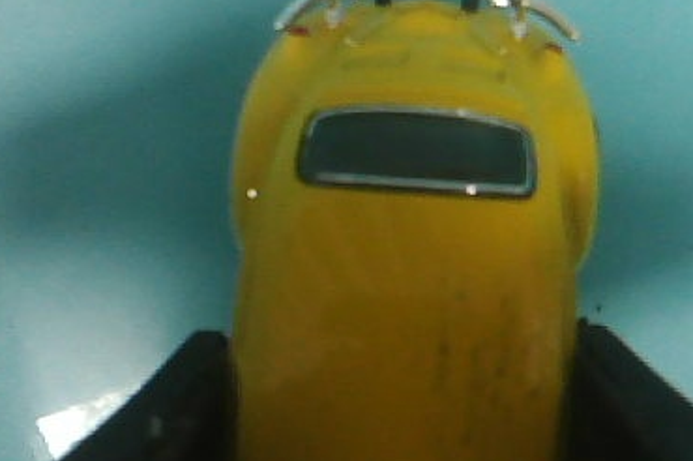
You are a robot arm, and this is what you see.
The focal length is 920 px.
> Depth to the yellow beetle @ (418, 156), please. Roughly is fine.
approx. 11 centimeters
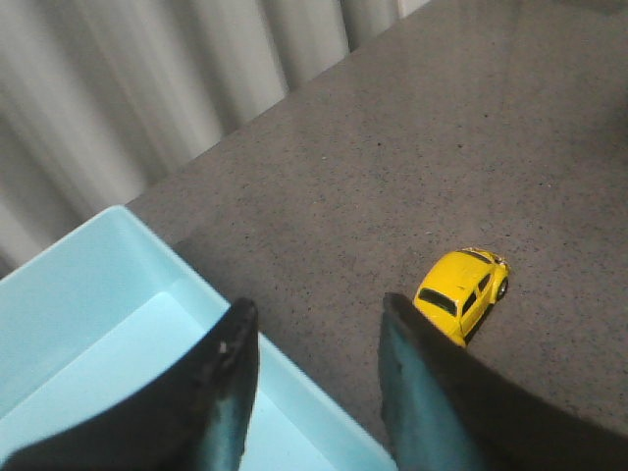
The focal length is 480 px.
> Depth to the yellow beetle @ (467, 280), please. Roughly is fine.
approx. 35 centimeters
